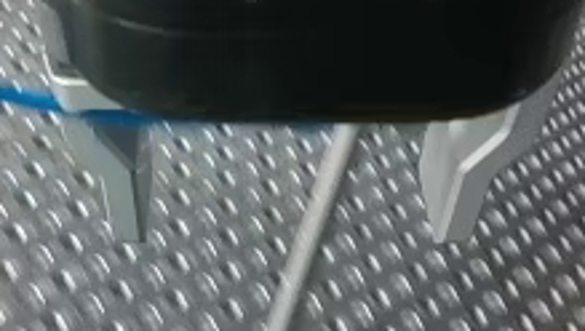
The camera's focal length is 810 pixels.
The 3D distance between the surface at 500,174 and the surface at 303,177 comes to 4.6 inches.
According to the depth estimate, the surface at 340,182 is 8.8 inches from the camera.
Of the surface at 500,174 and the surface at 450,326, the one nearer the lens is the surface at 450,326.
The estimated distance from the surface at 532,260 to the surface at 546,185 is 2.9 inches.
